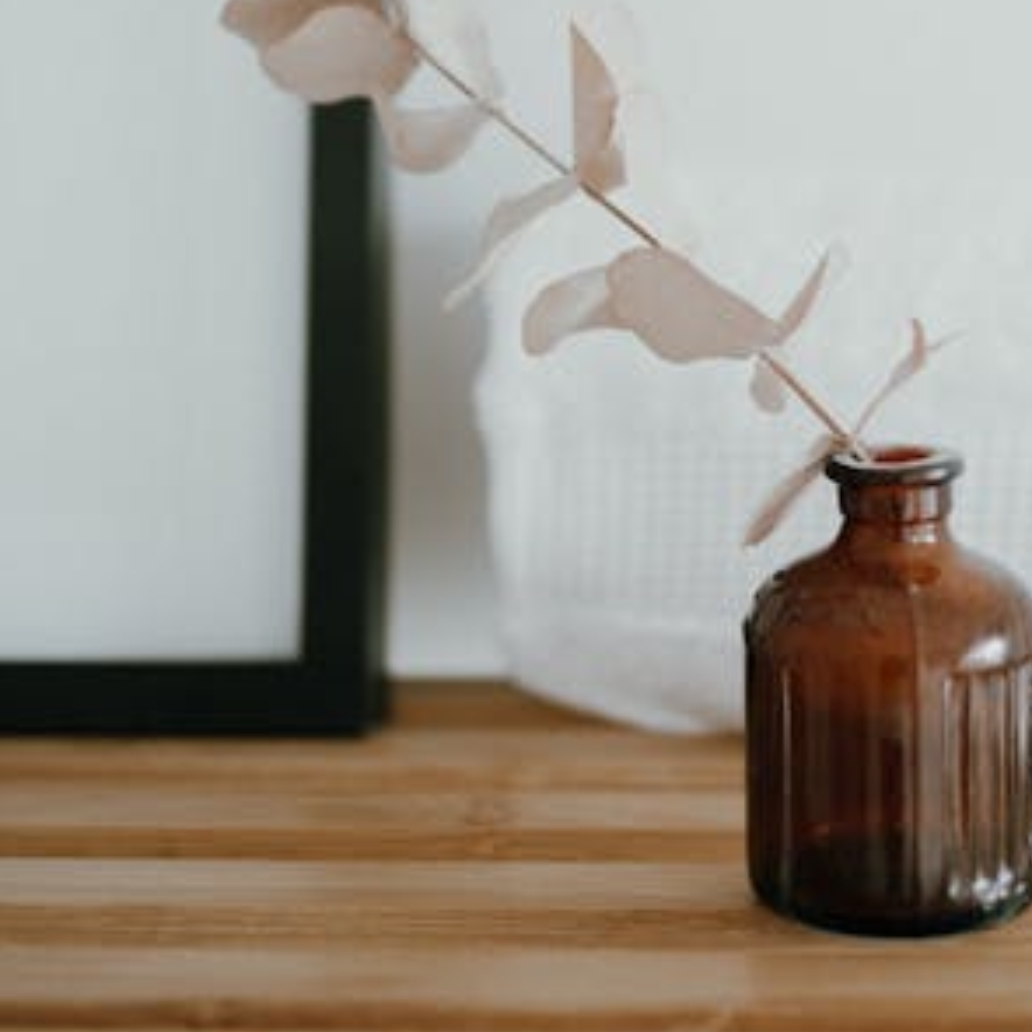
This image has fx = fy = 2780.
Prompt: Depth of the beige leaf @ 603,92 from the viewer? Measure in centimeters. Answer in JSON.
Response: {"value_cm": 69.1}

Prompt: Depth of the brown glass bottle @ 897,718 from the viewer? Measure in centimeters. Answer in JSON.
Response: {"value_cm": 66.9}

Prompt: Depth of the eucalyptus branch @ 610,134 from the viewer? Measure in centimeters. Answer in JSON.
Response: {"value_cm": 69.1}

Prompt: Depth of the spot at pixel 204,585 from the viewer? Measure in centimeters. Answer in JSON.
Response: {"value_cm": 84.8}

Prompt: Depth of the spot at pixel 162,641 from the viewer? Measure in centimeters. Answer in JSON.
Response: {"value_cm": 84.7}

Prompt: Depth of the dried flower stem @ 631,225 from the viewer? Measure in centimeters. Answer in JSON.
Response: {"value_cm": 67.1}

